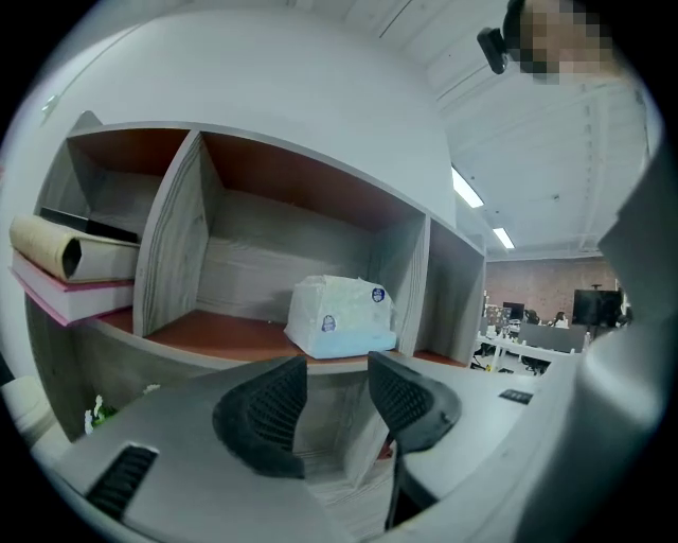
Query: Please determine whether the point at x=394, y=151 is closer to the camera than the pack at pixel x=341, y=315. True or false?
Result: false
